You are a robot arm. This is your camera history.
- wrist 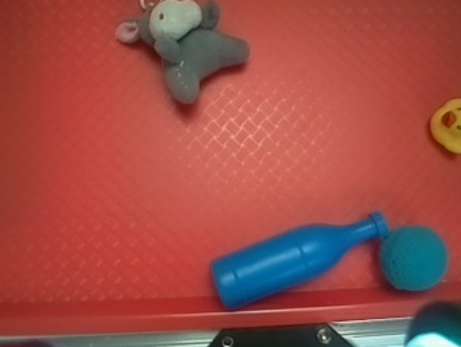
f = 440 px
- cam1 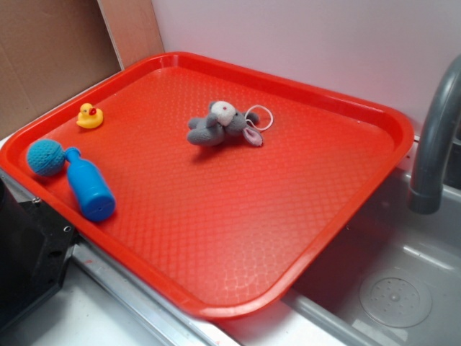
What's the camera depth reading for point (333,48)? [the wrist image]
It's roughly 12.0 in from the lens.
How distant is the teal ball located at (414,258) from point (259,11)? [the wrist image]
7.6 in
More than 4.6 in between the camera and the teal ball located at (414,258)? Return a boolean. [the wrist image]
true
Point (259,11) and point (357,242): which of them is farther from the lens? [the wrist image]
Farther: point (259,11)
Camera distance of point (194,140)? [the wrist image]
The depth is 11.7 in.
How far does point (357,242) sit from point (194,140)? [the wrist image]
My estimate is 4.9 in.
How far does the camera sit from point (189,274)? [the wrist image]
About 11.2 in from the camera.
